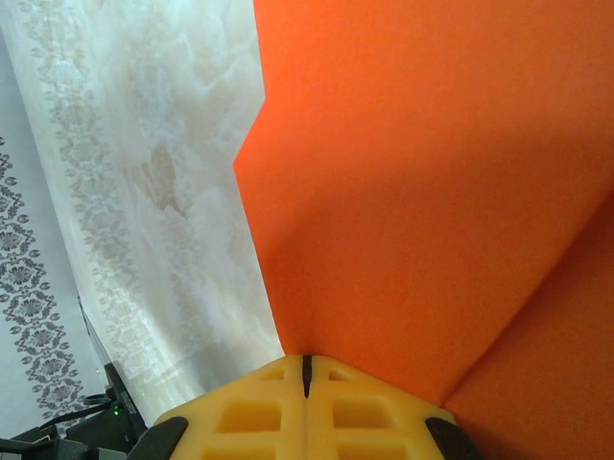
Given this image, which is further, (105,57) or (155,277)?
(155,277)

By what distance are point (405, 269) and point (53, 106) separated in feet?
1.194

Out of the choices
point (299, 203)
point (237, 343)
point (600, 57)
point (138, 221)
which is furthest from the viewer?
point (138, 221)

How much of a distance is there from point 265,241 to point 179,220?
0.062m

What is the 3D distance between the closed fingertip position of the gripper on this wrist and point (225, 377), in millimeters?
72

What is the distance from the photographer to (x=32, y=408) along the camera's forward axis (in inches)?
25.75

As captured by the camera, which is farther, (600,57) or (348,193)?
(348,193)

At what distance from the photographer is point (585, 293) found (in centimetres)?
4.6

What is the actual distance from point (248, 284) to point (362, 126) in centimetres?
6.5

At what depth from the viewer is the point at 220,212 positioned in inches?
4.58

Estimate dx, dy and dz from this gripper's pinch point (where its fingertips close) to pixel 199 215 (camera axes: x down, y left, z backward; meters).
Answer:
(-0.042, 0.038, -0.037)

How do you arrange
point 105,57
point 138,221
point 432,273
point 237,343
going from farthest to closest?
point 138,221 → point 105,57 → point 237,343 → point 432,273

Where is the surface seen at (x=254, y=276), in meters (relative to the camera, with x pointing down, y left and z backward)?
(0.012, 0.015, -0.110)

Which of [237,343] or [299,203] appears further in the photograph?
[237,343]

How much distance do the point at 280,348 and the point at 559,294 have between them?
3.02 inches

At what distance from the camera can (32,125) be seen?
50.3cm

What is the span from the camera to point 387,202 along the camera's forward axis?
66 millimetres

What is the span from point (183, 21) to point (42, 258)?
651mm

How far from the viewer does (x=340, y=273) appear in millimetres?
81

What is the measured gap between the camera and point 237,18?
0.274 feet

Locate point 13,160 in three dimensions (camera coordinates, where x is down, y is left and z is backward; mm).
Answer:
(-110, 438, -557)

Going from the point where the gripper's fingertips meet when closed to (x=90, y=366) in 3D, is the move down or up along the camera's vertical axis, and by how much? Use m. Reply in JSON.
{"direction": "down", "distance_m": 0.212}

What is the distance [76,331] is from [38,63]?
0.506 meters

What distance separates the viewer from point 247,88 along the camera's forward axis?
0.087 meters

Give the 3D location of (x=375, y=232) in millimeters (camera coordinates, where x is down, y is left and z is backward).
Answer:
(0, -13, -70)

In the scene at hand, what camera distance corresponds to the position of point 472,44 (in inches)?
1.91

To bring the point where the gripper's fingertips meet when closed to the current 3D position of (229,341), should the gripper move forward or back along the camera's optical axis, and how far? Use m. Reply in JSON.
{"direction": "forward", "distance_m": 0.045}
